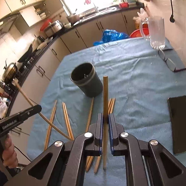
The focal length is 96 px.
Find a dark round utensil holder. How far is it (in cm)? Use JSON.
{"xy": [87, 80], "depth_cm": 27.1}
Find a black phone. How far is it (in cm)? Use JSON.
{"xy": [182, 123], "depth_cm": 17.8}
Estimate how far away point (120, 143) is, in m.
0.070
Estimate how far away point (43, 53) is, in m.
1.045
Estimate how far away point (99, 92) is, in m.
0.336
